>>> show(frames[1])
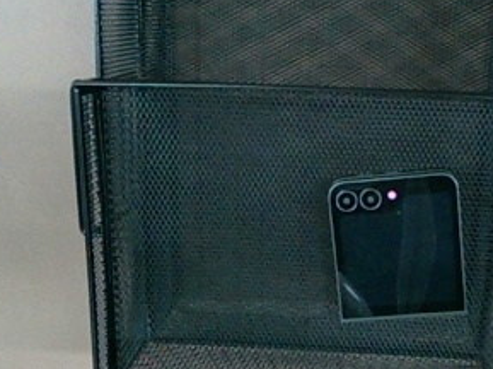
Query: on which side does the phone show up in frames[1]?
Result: right
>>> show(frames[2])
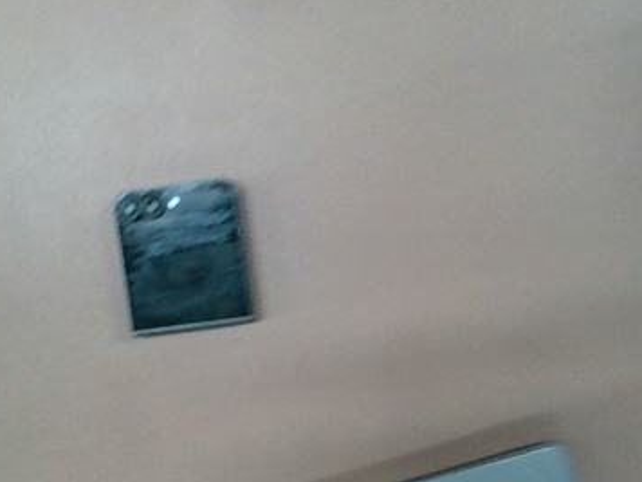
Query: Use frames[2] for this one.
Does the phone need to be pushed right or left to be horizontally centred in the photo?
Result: right
